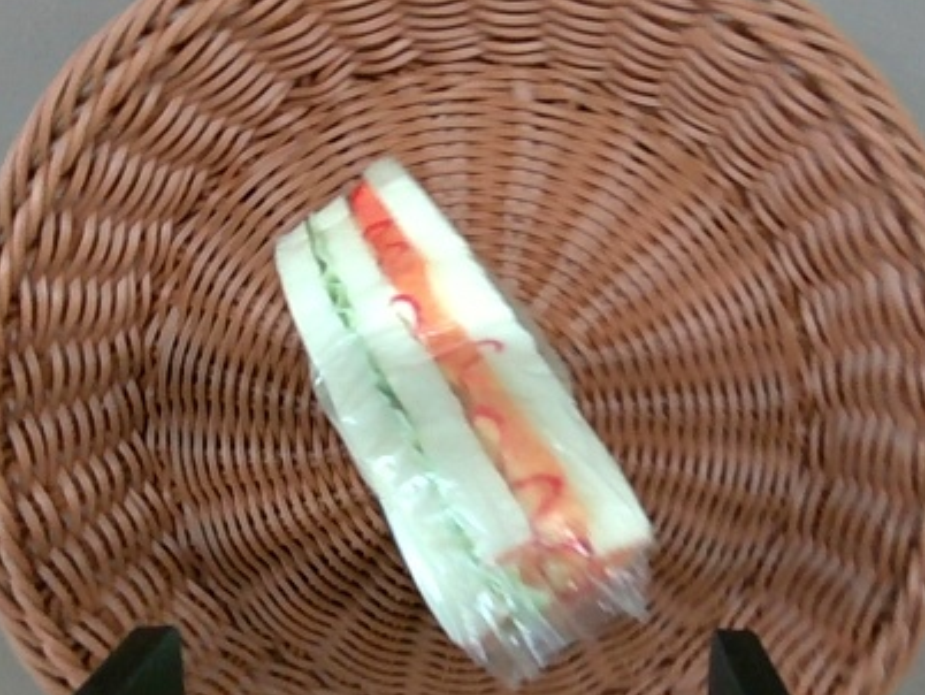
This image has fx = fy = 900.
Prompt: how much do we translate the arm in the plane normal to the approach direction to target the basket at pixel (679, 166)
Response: Right: 64 mm / up: 92 mm

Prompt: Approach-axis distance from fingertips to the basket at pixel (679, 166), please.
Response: 139 mm

